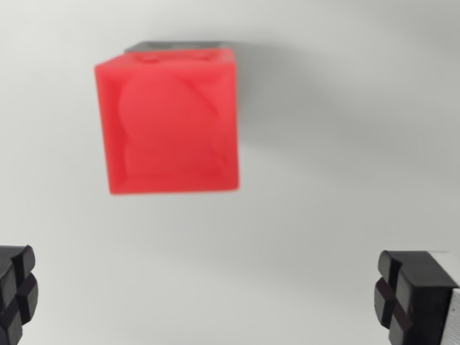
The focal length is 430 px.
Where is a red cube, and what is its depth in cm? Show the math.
Position in the image: (168, 106)
Opposite edges: (101, 119), (235, 115)
Apparent size = √((235 - 101)² + (119 - 115)²) = 134 px
Real size ≈ 5.4 cm
Distance from the camera = focal length × real size / apparent size = 430 × 5.4 / 134 = 17.3 cm
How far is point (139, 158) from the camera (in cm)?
17.7
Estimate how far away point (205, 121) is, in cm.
17.2
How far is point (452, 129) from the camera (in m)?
0.28
